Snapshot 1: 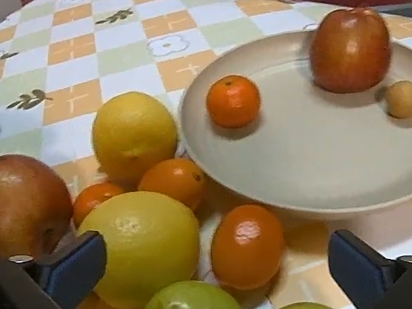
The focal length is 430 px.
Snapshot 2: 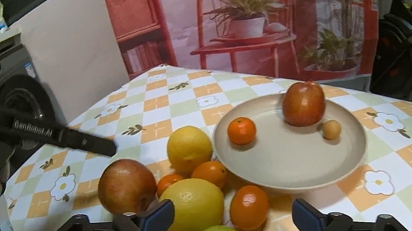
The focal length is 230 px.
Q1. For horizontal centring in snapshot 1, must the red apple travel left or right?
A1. left

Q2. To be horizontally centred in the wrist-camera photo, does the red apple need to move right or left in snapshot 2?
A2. left

